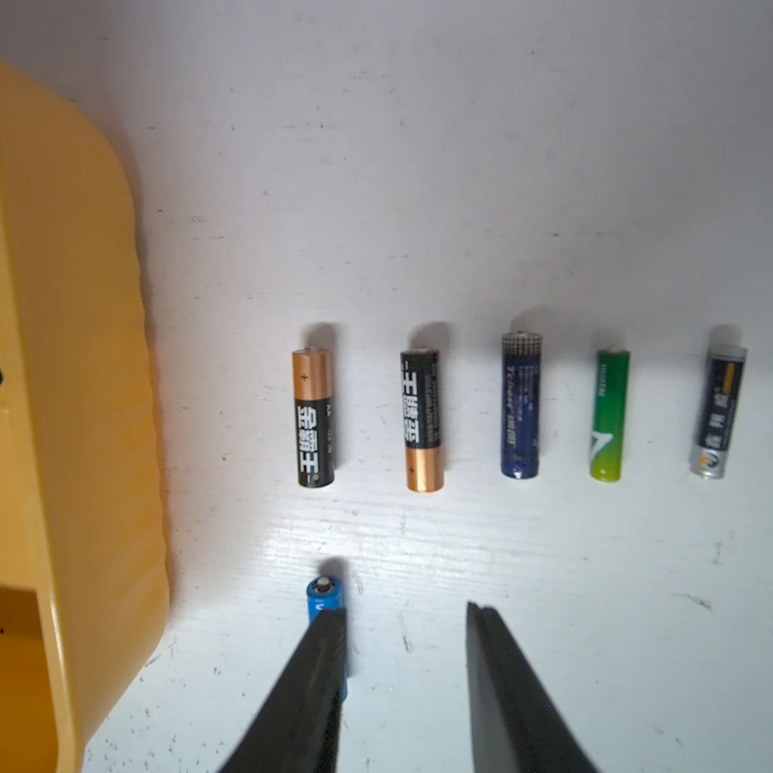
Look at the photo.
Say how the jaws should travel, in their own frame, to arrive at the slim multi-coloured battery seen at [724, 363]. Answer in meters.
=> 0.10 meters to the right, 0.03 meters up, 0.07 meters forward
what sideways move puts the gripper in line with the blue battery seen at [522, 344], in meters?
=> 0.04 meters to the right
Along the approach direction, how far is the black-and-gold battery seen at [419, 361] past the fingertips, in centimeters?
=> about 7 centimeters
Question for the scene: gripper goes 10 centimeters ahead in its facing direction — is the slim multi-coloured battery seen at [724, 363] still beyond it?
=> no
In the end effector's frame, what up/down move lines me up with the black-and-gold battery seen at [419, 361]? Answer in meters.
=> 0.03 meters up
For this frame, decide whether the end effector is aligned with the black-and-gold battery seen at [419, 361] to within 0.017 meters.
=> no
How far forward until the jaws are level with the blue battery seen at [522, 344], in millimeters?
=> about 70 millimeters
